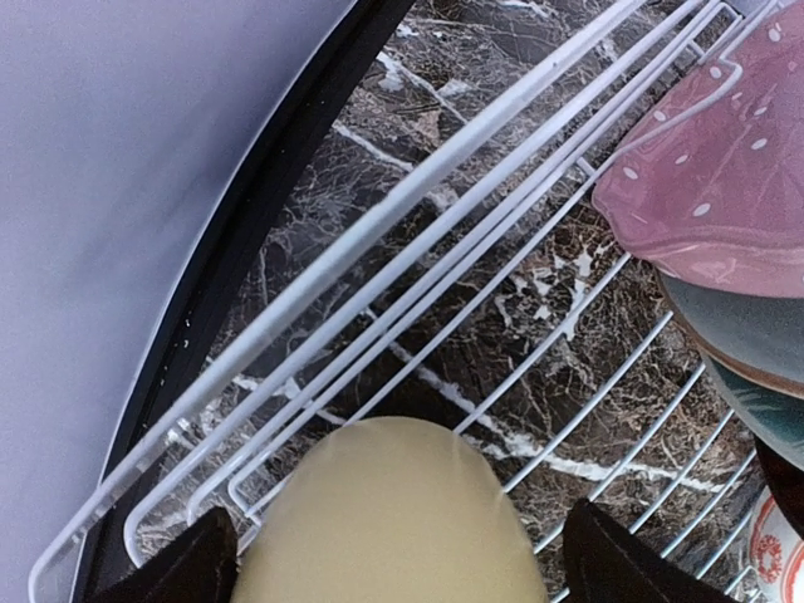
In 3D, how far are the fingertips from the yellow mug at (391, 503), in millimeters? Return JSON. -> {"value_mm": 13}
